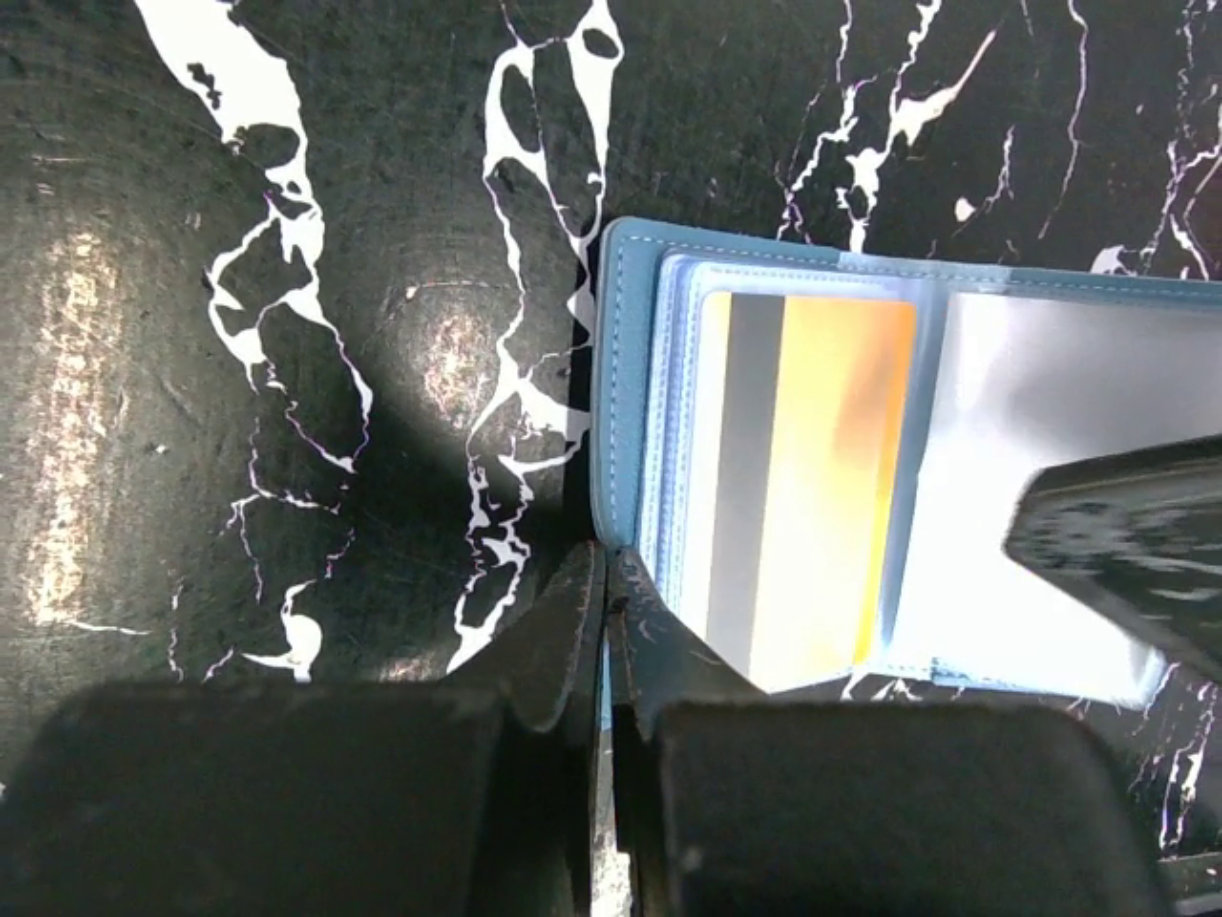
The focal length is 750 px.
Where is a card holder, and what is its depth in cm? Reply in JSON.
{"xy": [1037, 367], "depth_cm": 16.9}
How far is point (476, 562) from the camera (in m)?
0.149
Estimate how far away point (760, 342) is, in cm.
15.0
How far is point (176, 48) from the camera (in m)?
0.112
